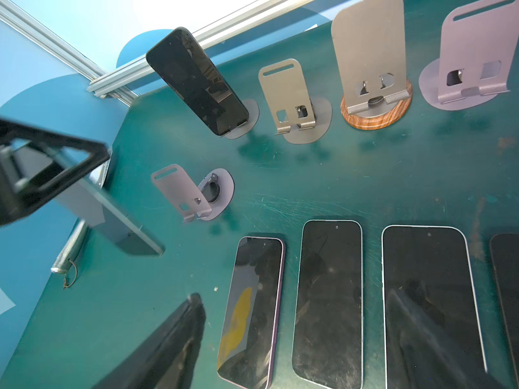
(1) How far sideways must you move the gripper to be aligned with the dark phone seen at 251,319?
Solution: Left by 44 mm.
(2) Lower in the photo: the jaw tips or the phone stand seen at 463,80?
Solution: The jaw tips.
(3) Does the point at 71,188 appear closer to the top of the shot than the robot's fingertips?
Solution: Yes.
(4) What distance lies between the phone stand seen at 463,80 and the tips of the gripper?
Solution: 266 mm.
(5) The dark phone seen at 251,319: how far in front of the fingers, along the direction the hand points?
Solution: 100 mm.
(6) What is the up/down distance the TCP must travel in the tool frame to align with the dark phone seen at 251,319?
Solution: Down by 168 mm.
